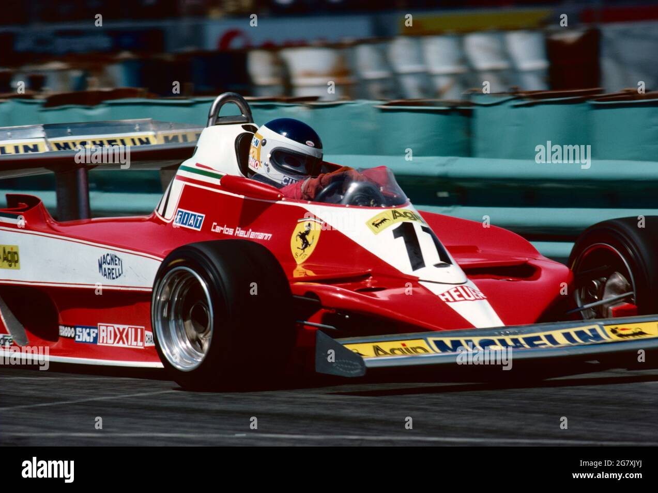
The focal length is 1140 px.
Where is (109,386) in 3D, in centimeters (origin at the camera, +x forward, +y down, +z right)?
(571, 70, -109)

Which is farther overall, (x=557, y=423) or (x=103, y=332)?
(x=103, y=332)

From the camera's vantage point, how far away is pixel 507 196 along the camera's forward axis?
309 inches

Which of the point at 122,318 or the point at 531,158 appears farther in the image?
the point at 531,158

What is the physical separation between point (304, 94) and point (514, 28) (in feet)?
9.37

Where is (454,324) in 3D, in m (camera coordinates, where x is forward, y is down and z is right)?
(5.26, 0.36, 0.58)

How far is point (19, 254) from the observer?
6.64 metres

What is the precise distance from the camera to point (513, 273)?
616cm

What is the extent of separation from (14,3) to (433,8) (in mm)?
7358

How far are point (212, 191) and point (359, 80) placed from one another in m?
9.11

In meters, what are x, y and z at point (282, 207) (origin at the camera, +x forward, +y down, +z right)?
(5.97, -0.20, -0.24)

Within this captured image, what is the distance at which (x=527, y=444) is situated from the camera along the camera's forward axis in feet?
13.3

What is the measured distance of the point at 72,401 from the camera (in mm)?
5233

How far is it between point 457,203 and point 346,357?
339cm

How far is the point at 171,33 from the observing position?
18.3 metres

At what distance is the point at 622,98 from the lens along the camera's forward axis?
24.3 ft

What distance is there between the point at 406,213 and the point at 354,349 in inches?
43.4

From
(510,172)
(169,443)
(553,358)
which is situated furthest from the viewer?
(510,172)

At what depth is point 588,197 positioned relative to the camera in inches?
296

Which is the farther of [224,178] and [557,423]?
[224,178]

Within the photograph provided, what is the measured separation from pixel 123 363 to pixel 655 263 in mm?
2796

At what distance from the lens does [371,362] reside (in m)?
4.79

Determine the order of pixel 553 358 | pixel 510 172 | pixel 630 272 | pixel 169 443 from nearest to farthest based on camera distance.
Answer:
1. pixel 169 443
2. pixel 553 358
3. pixel 630 272
4. pixel 510 172
